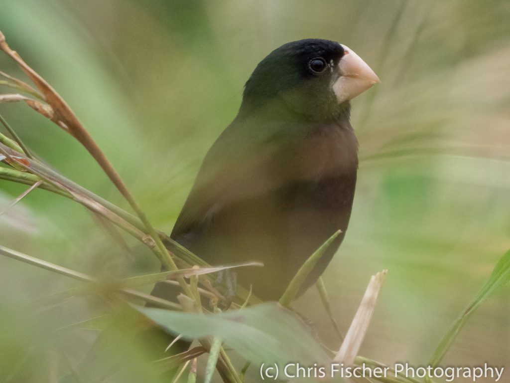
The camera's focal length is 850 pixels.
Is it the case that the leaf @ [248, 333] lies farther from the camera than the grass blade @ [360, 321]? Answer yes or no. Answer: no
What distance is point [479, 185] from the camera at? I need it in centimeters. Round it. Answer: 27 centimeters
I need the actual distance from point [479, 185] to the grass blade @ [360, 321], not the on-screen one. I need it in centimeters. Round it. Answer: 6 centimeters
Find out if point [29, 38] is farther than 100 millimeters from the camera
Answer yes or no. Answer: yes
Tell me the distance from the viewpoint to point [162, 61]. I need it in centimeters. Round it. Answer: 26 centimeters
